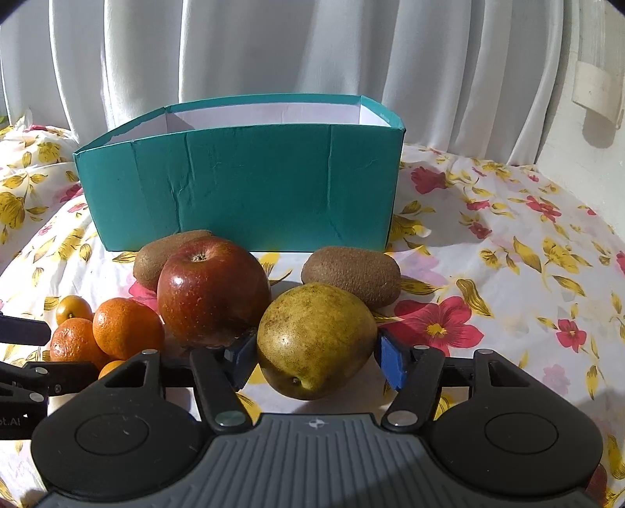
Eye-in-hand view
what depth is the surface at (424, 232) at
27.2 cm
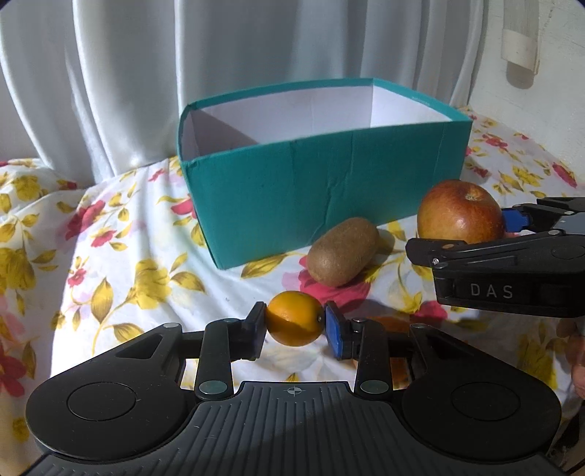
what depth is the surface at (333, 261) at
20.2 cm
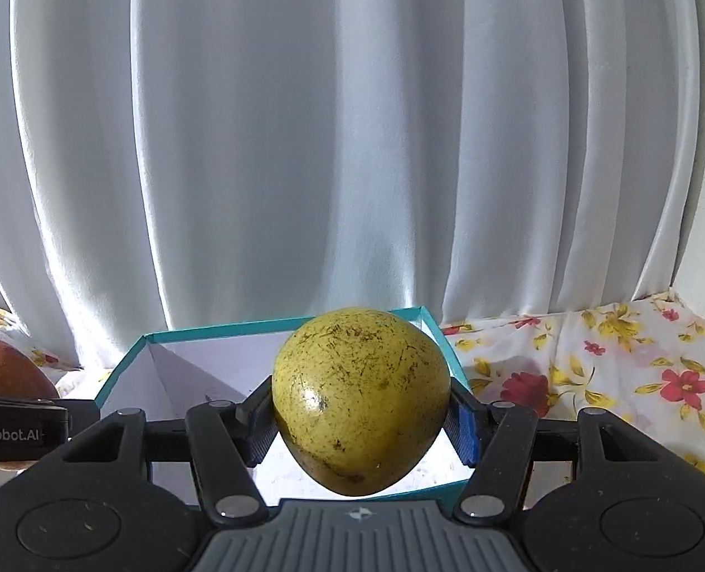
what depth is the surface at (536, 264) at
48.2 cm
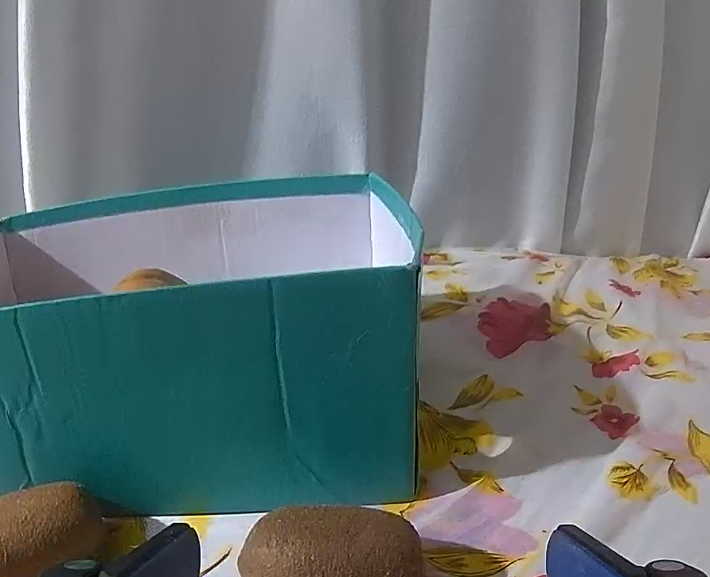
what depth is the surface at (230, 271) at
41.5 cm
